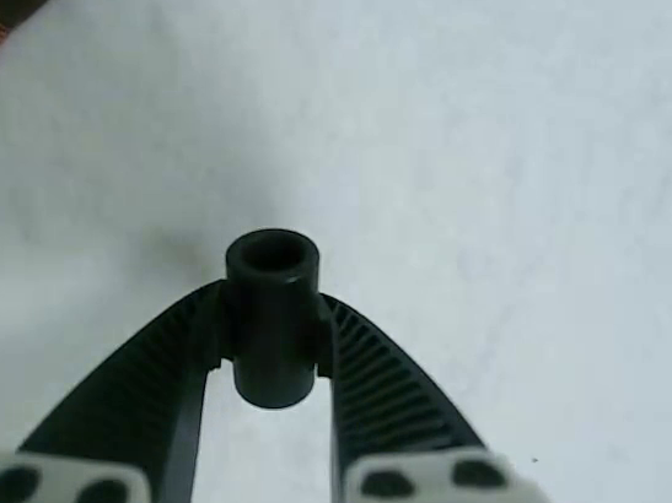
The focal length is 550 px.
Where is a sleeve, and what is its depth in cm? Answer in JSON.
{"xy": [272, 320], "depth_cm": 11.7}
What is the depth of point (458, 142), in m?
0.15
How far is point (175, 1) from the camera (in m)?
0.14
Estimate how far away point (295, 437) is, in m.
0.17
